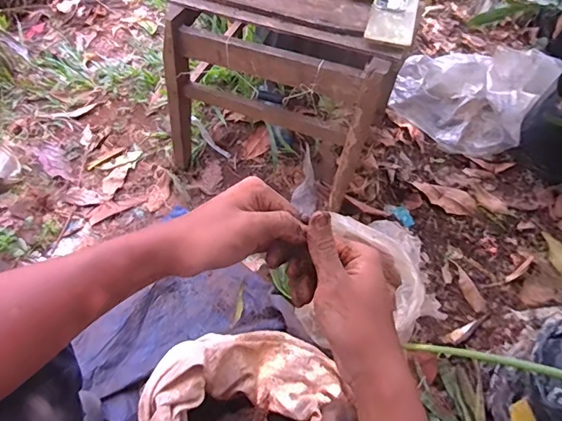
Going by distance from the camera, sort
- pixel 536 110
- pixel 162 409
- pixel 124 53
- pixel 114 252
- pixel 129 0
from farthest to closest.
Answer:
pixel 129 0, pixel 124 53, pixel 536 110, pixel 162 409, pixel 114 252

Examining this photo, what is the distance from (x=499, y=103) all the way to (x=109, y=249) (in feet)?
3.95

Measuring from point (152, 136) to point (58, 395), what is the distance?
923 millimetres

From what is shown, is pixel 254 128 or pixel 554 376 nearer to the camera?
pixel 554 376

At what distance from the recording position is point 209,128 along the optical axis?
1.20 meters

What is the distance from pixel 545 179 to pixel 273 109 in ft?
2.59

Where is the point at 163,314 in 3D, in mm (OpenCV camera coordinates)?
(-240, 208, 902)

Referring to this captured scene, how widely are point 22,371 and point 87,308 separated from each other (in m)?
0.06

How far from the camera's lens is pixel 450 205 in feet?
3.72

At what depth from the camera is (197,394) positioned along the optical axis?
0.70 meters

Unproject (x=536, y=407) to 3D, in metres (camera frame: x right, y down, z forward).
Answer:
(0.368, 0.284, 0.729)

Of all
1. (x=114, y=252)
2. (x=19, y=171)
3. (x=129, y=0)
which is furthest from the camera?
(x=129, y=0)

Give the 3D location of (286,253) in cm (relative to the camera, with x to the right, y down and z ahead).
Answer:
(0.3, 3.5, 38.2)

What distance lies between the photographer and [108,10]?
1.61 m

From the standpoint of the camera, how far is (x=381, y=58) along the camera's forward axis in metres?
0.74

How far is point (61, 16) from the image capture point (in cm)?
152.1

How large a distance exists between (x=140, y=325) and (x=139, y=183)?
1.284 feet

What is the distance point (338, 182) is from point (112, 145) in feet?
2.13

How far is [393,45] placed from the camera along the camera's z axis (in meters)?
0.73

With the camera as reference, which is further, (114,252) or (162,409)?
(162,409)

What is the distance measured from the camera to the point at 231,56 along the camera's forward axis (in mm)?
817

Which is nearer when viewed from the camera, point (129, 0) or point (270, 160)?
point (270, 160)

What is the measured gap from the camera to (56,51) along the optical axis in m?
1.36
